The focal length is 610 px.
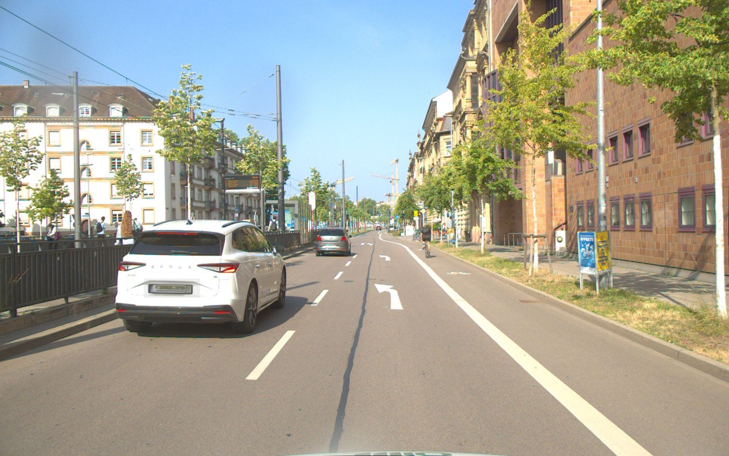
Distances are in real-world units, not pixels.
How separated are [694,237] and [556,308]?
16.6ft

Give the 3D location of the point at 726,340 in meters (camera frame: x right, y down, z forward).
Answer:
(4.50, 1.40, 7.76)

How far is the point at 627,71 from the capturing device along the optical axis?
28.6 ft

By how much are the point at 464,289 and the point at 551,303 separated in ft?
9.14

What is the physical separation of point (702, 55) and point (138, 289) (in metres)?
7.53

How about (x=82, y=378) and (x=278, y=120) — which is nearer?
(x=82, y=378)

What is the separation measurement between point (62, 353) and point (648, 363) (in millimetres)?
7083

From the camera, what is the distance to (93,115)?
255 ft

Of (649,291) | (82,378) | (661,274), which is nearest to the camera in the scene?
(82,378)

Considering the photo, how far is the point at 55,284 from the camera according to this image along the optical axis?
9414 millimetres

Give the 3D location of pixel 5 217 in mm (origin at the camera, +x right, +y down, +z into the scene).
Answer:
(-43434, -801, 72905)

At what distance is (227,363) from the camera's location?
284 inches

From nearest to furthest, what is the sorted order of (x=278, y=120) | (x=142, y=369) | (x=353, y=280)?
(x=142, y=369) → (x=353, y=280) → (x=278, y=120)

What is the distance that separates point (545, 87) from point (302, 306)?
10.5m

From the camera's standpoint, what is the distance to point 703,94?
8.89 meters

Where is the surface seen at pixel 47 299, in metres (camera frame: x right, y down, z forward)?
(-4.78, 1.05, 9.06)

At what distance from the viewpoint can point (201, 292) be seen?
297 inches

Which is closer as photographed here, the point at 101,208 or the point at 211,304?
the point at 211,304

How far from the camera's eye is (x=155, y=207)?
7824 cm

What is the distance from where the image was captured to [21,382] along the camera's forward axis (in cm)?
624

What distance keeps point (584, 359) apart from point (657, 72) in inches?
147

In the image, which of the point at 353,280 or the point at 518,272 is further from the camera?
the point at 518,272

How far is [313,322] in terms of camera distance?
32.8 ft
